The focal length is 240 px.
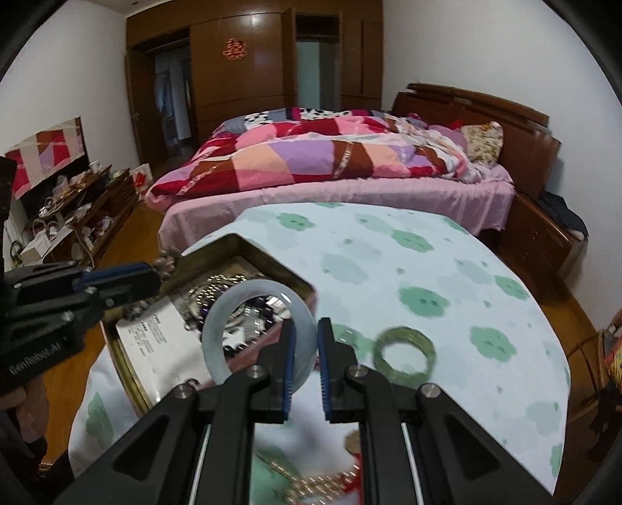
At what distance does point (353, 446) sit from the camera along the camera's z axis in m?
0.148

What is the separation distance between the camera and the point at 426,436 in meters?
0.048

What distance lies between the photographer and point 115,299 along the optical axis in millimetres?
101

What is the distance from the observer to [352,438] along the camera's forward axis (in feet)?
0.504

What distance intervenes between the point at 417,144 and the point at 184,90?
4.500m

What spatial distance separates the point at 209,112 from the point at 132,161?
1.193m

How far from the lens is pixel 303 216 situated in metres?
0.398

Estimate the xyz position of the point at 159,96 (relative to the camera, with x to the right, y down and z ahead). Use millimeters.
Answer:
(-2380, -2787, 2632)

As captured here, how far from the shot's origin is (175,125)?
362.2cm

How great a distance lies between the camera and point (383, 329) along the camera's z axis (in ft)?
0.777

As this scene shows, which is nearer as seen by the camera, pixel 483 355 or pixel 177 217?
pixel 483 355

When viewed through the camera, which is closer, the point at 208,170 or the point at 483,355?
the point at 483,355

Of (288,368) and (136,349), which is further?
(136,349)

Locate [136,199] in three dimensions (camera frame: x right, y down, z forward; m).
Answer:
(-1.623, -0.642, 1.837)

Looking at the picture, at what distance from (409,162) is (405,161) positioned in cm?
2.9

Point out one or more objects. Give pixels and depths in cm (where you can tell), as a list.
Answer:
- pale jade bangle (253, 307)
- table (447, 272): 29.0 cm

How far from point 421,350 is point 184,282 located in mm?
285

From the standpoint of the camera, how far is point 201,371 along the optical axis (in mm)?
194
